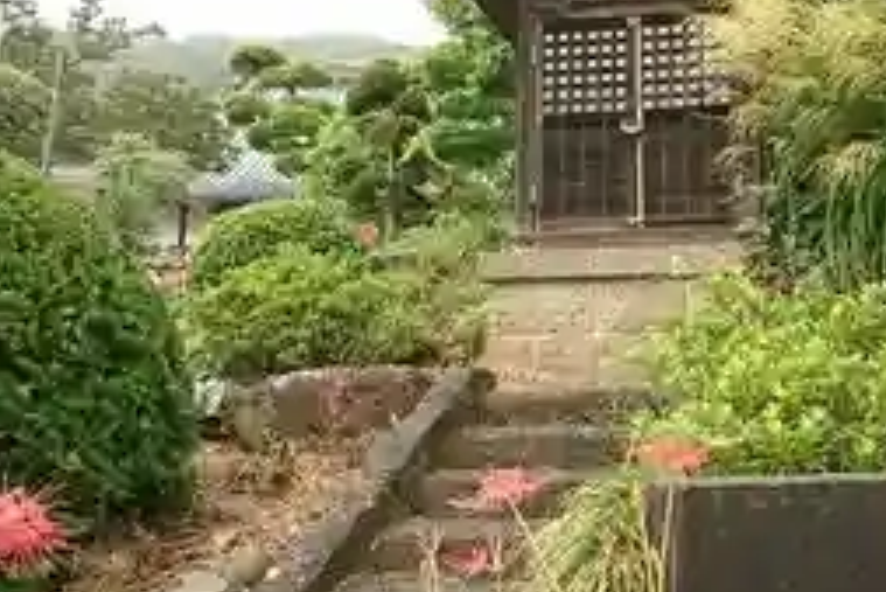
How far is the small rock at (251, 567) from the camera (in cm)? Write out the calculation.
Endpoints: (225, 565), (271, 565)
Physical size ≈ 13.3 cm
Size in the image = 271 - 225 = 46 px
Focal length ≈ 1390 px
Distance from the camera = focal length × physical size / size in the image = 1390 × 13.3 / 46 = 401.9 cm
